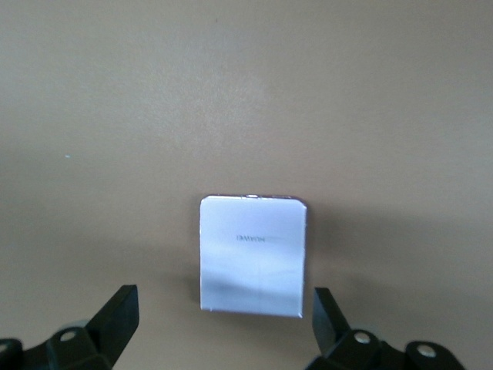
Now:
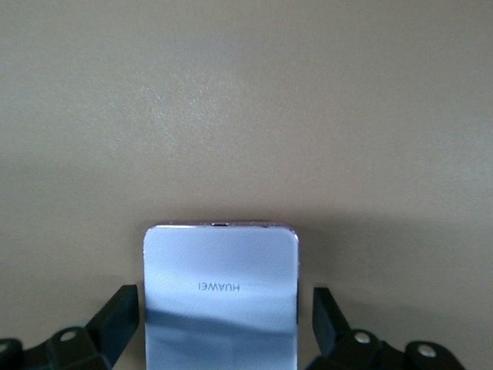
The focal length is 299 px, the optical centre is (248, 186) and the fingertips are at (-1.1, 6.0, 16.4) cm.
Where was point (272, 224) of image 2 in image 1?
[288, 197]
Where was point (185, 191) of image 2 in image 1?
[227, 173]
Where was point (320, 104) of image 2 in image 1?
[328, 101]
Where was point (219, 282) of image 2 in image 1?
[250, 236]
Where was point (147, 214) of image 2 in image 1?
[200, 188]
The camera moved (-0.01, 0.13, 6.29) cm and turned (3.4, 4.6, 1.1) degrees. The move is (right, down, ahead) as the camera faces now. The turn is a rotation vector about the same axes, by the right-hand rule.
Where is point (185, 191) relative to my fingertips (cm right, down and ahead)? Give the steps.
Same point in image 1: (227, 173)
Lens distortion: small
With the camera's turn undone = (227, 173) rotated by (-3.4, -4.6, -1.1) degrees = (203, 191)
Parallax in x = 203 - 185 = 18 px
Pixels from centre = 203 - 248 = -45 px
Depth = (focal length * move right - pixels from centre * move ahead) / parallax = (299 * (-0.01) - (-45) * 6.29) / 18 = (-2.99 - (-283.05)) / 18 = 280.06 / 18 = 15.6 cm
Right of the camera = (x - centre x) * depth / focal length = (185 - 248) * 15.6 / 299 = -3.3 cm
Down from the camera = (y - centre y) * depth / focal length = (191 - 186) * 15.6 / 299 = 0.3 cm
From the fingertips = (right, down, depth) - fingertips = (-3.3, 0.3, 15.6) - (-1.1, 6.0, 16.4) = (-2.2, -5.7, -0.8) cm
Would closing now pinch that exact spot? no
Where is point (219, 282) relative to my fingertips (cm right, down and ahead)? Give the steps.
Same point in image 1: (250, 236)
Lens distortion: small
With the camera's turn undone = (250, 236) rotated by (-3.4, -4.6, -1.1) degrees = (227, 255)
Parallax in y = 255 - 282 = -27 px
Pixels from centre = 255 - 186 = 69 px
Depth = (focal length * move down - pixels from centre * move ahead) / parallax = (299 * 0.13 - 69 * 6.29) / (-27) = (38.87 - 434.01) / (-27) = -395.14 / (-27) = 14.6 cm
Right of the camera = (x - centre x) * depth / focal length = (219 - 248) * 14.6 / 299 = -1.4 cm
Down from the camera = (y - centre y) * depth / focal length = (282 - 186) * 14.6 / 299 = 4.7 cm
From the fingertips = (right, down, depth) - fingertips = (-1.4, 4.7, 14.6) - (-1.1, 6.0, 16.4) = (-0.3, -1.3, -1.8) cm
Would closing now pinch that exact spot? maybe
